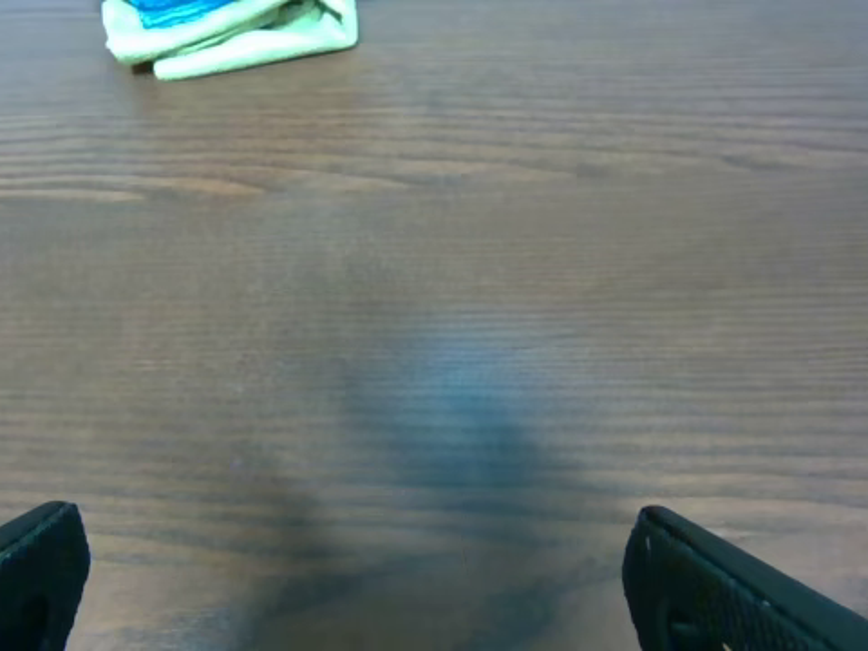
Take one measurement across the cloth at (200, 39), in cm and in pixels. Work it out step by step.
True span ≈ 15.1 cm
Edges: (107, 39), (357, 39)
Span in pixels = 357 - 107 = 250 px
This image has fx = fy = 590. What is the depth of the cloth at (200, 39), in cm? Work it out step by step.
Distance from the camera = focal length · true span / span in pixels = 590 · 15.1 / 250 = 35.6 cm
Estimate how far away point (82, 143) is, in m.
0.331
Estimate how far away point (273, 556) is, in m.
0.199
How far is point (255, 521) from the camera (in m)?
0.205
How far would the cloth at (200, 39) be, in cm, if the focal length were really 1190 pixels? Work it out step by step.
Distance from the camera = focal length · true span / span in pixels = 1190 · 15.1 / 250 = 71.9 cm
